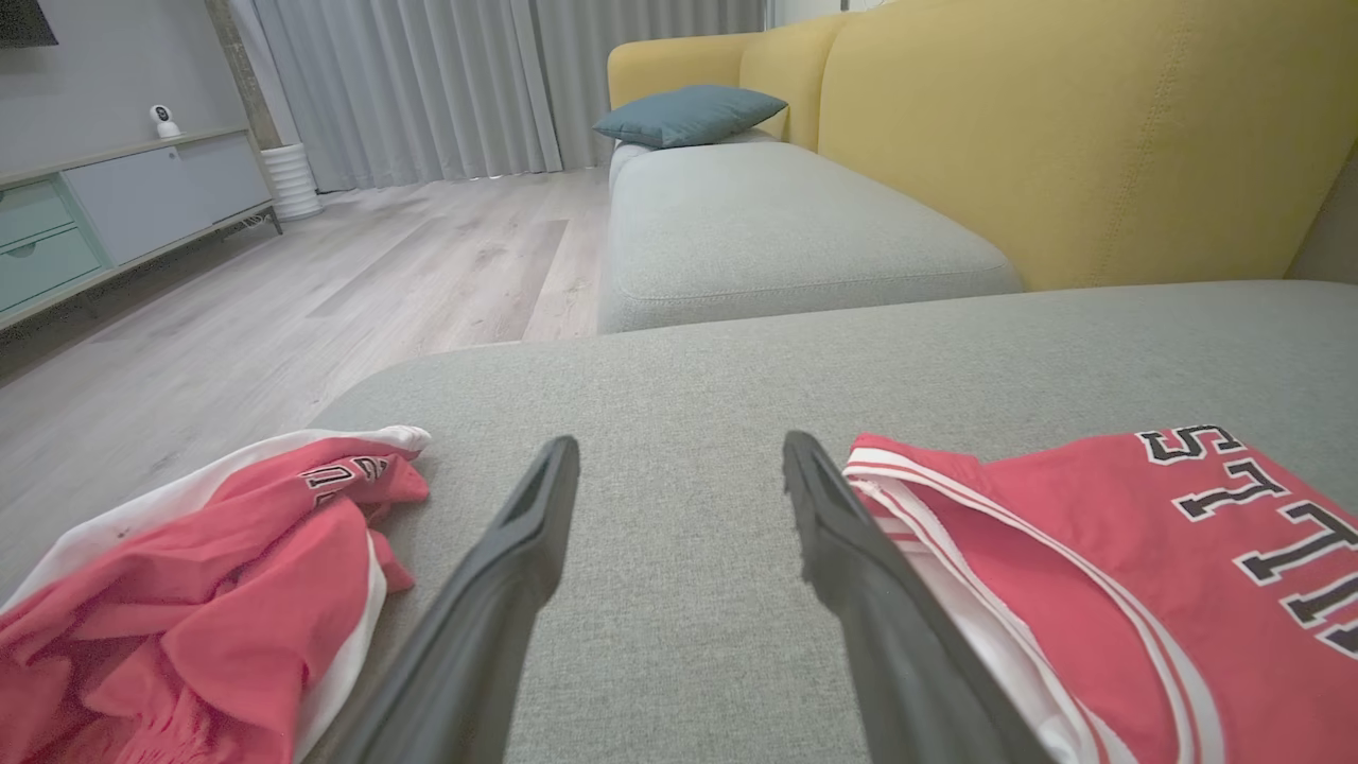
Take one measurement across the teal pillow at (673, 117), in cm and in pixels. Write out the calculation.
Real size ≈ 65.1 cm
Edge pixels: (594, 129), (785, 102)
Size in the image = sqrt((785 - 594)^2 + (129 - 102)^2) = 193 px
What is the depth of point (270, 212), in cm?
250.4
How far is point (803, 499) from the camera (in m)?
0.089
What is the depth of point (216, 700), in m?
0.173
